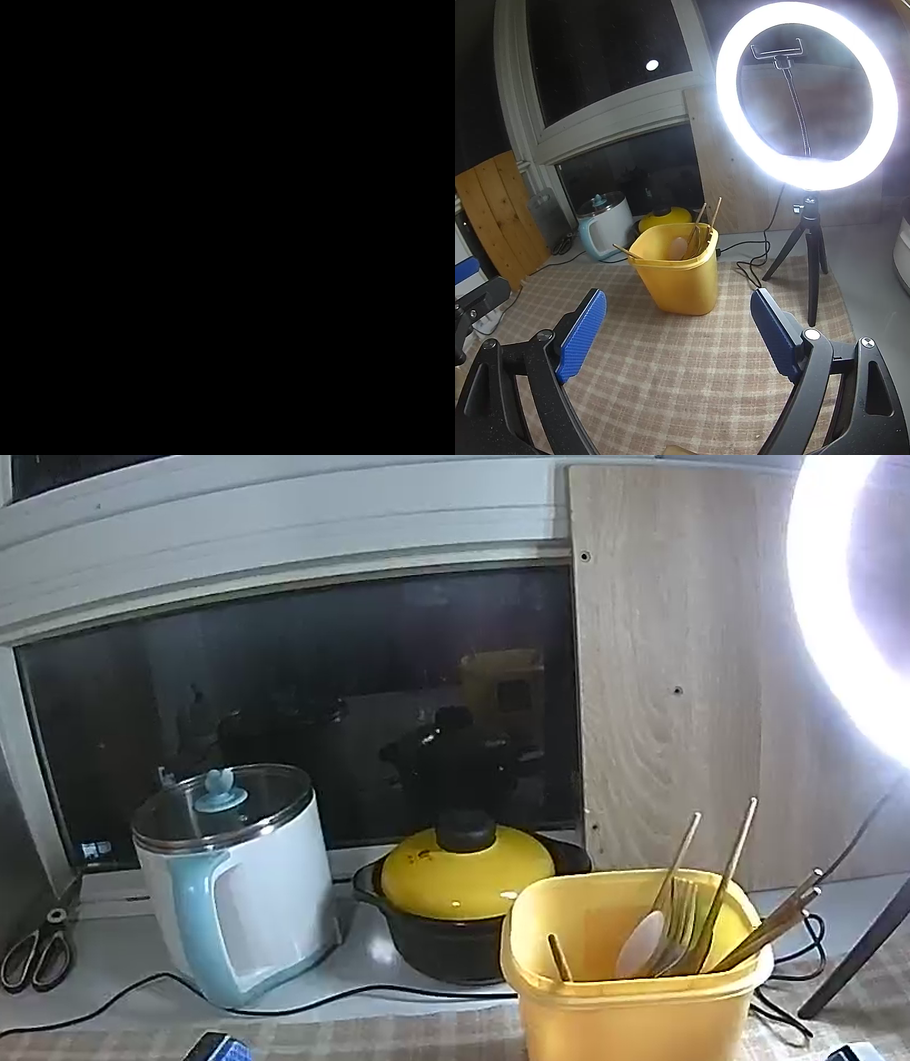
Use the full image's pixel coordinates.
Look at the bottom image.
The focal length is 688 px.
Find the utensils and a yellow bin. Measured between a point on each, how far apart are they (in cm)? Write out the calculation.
Utensils: at (689, 941), depth ~ 41.6 cm
Yellow bin: at (637, 1016), depth ~ 34.2 cm
Offset across the image ~ 5.2 cm
Depth offset = 41.6 - 34.2 = 7.4 cm
Total distance = sqrt(offset across the image**2 + depth offset**2) = sqrt(5.2**2 + 7.4**2) = 9.0 cm
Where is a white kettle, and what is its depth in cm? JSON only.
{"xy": [239, 884], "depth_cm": 50.2}
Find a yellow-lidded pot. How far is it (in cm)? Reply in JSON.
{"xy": [467, 884], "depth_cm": 53.1}
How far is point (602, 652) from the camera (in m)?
0.577
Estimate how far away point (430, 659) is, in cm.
66.5
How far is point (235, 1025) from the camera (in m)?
0.513
